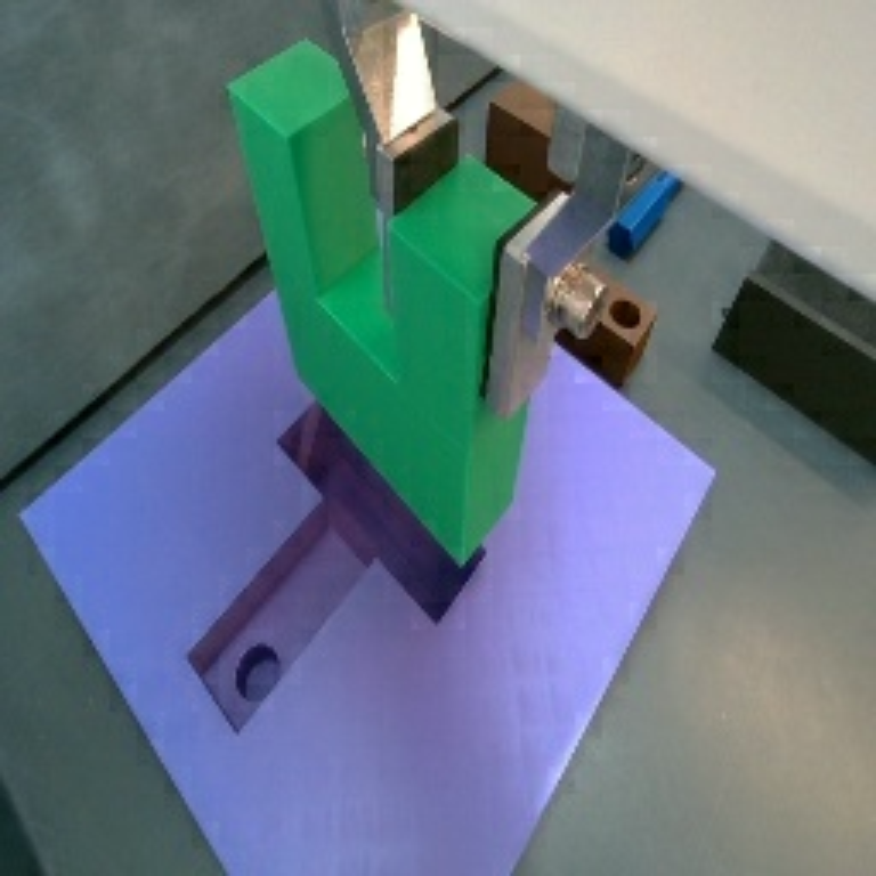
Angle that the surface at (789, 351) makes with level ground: 89°
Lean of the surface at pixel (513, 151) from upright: 4°
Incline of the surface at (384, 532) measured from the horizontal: 22°
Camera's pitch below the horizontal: 54°
